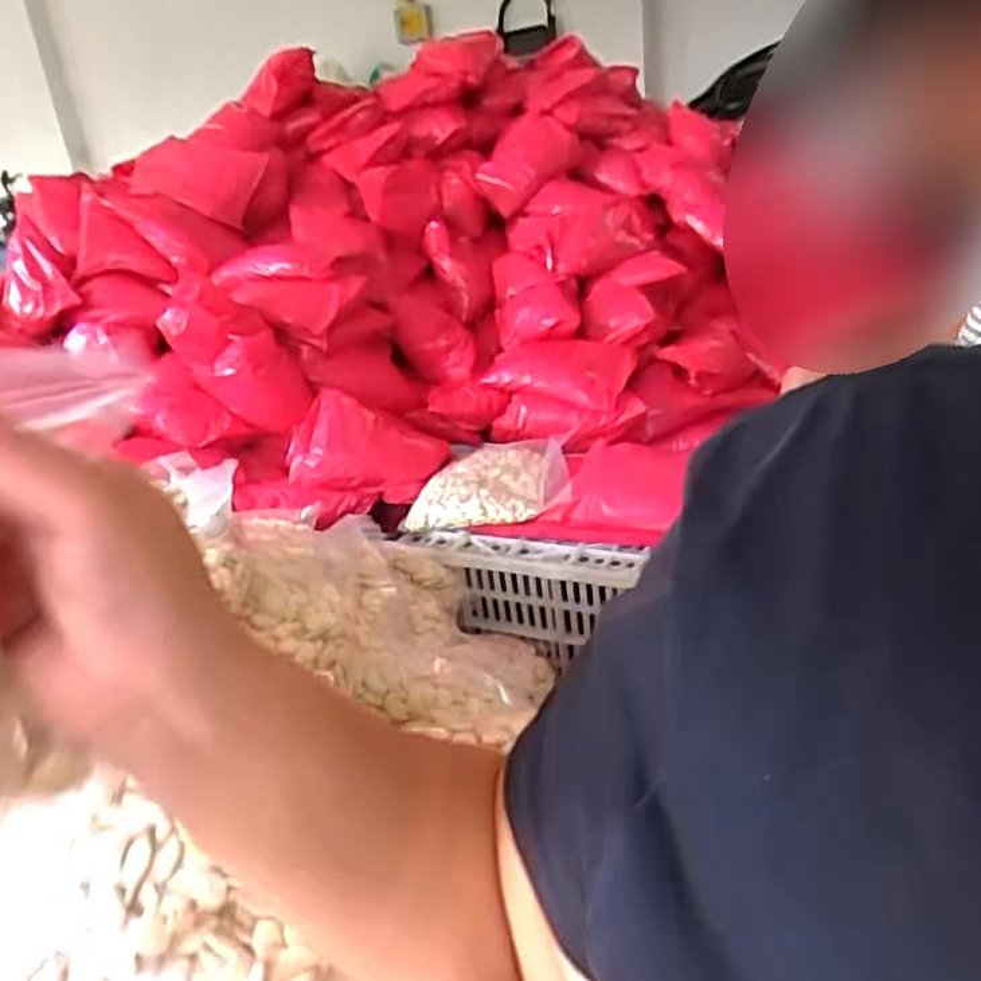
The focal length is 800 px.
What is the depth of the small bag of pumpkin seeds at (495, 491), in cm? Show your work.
Edges: (410, 508), (569, 490)
Actual span: about 22.6 cm
Span in pixels = sqrt((569 - 410)^2 + (508 - 490)^2) = 160 px
Depth = focal length * actual span / span in pixels = 800 * 22.6 / 160 = 113.0 cm
